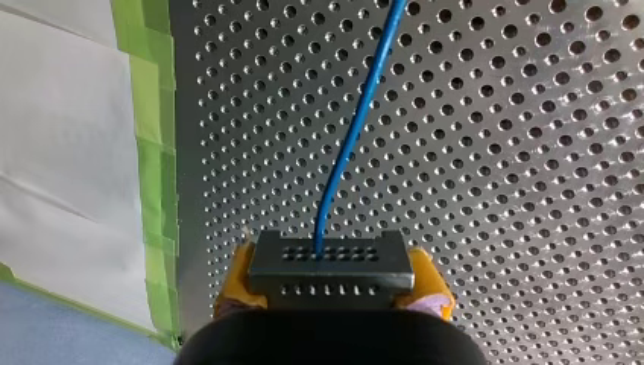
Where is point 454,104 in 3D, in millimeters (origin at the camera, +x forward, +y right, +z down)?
(317, 91, -63)

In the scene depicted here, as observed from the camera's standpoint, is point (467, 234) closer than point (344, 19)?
No

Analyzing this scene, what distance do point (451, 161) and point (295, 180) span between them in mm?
135

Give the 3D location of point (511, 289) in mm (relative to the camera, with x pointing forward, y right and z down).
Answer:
(405, 165, 83)

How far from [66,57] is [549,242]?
433mm

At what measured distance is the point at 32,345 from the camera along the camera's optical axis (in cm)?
75.1

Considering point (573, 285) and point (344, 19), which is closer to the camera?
point (344, 19)

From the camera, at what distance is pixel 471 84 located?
0.306 m

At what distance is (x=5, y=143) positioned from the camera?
0.515 meters

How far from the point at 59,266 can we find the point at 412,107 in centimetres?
54.8

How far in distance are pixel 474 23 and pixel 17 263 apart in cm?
69.5

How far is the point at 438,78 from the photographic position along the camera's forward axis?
0.310 metres

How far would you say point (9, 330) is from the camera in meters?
0.760

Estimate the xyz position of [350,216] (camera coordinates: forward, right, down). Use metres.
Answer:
(0.409, 0.023, 0.019)

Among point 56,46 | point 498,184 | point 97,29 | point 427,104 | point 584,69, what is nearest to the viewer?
point 584,69

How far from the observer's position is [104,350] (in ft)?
2.416

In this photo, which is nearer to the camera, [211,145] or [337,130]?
[337,130]

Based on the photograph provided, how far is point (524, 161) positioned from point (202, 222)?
1.021ft

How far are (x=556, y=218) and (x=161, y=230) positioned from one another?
15.32 inches

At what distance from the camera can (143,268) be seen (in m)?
0.565

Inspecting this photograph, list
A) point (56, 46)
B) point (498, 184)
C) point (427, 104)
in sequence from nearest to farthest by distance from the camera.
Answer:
point (427, 104) < point (498, 184) < point (56, 46)

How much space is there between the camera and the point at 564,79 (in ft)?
0.942

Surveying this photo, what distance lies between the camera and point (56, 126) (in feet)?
1.520
